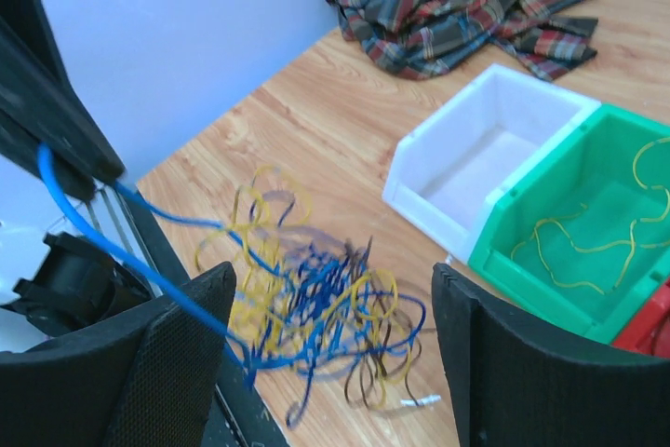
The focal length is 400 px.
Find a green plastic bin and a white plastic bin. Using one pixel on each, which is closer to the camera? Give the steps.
Green plastic bin: at (582, 174), depth ≈ 38.3 cm
White plastic bin: at (502, 123), depth ≈ 46.3 cm
Comparison: 38.3 < 46.3
Answer: green plastic bin
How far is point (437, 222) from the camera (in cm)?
37.9
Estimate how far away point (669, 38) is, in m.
0.47
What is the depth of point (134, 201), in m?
0.64
